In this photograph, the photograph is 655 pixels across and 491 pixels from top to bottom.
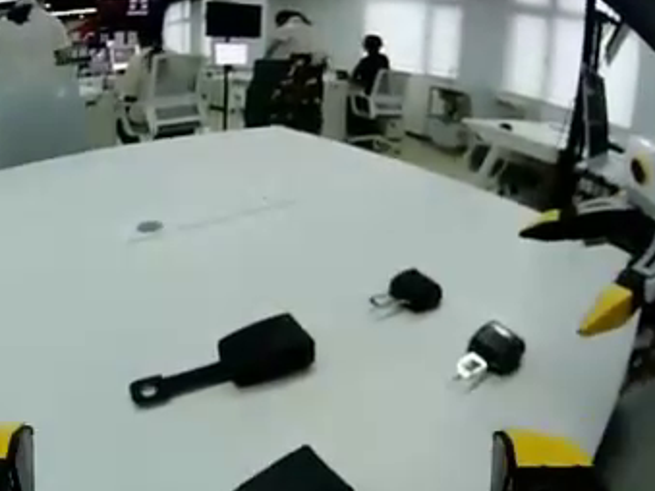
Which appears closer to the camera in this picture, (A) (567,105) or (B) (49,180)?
(B) (49,180)

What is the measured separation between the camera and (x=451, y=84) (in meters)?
4.589

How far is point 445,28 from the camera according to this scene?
4461 millimetres

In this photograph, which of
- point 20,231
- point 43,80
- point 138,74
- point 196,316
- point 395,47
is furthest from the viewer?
point 395,47

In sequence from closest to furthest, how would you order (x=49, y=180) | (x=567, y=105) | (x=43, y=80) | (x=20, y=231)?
(x=20, y=231) → (x=49, y=180) → (x=43, y=80) → (x=567, y=105)

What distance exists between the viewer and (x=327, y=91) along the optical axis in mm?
4214

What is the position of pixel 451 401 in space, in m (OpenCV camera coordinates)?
(0.113, 0.136, 0.334)

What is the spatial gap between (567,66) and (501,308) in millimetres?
4310

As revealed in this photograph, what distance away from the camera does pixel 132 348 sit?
34.7 centimetres

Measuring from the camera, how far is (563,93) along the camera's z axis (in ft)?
11.880

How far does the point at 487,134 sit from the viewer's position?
2135 millimetres

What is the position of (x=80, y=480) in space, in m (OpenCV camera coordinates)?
(-0.165, 0.169, 0.214)

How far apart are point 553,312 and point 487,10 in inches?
188.60

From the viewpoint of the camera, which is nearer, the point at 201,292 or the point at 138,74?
the point at 201,292

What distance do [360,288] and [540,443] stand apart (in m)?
0.398

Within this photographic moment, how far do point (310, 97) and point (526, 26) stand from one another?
2.654m

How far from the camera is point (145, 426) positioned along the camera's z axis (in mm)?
272

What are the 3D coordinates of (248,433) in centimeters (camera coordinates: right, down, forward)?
(-5.6, 14.4, 28.4)

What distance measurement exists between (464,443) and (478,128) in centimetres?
219.1

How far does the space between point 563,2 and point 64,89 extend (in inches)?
182.44

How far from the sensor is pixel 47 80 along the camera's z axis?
3.320ft

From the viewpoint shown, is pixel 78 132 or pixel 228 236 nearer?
pixel 228 236

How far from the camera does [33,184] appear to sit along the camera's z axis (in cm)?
72.4
